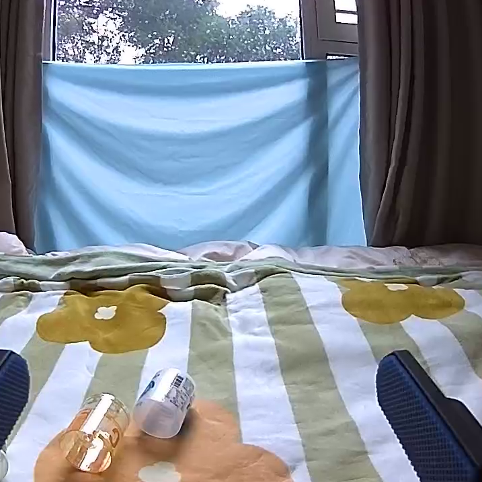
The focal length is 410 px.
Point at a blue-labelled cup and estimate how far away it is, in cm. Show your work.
Pixel: (165, 403)
Endpoints: (139, 394), (189, 412)
Apparent span = √((189 − 139)² + (412 − 394)²) = 53 px
Real span ≈ 6.1 cm
Distance = focal length × real span ÷ apparent span = 410 × 6.1 ÷ 53 = 47.2 cm
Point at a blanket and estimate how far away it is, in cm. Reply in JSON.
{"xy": [334, 451], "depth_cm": 40.2}
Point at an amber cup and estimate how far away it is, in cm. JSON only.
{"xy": [95, 432], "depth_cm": 38.7}
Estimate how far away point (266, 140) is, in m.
1.277
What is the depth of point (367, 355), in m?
0.565
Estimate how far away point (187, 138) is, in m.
1.276
